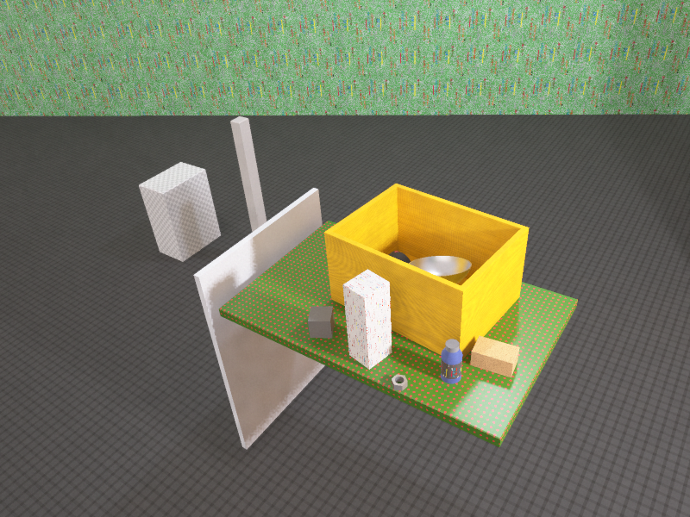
For the bowl at pixel (444, 266) versus the spot at (474, 311), closer to the camera is the spot at (474, 311).
Out of the spot at (429, 314) and the spot at (392, 459), closest to the camera is the spot at (429, 314).
The box at pixel (494, 356) lies at roughly 1.3 m from the camera.
Along the camera's viewing axis, the bottle at pixel (451, 362) is 1.3 m out.
The 3D distance between the box at pixel (494, 356) and the bottle at pixel (451, 362) comes to 0.1 m.
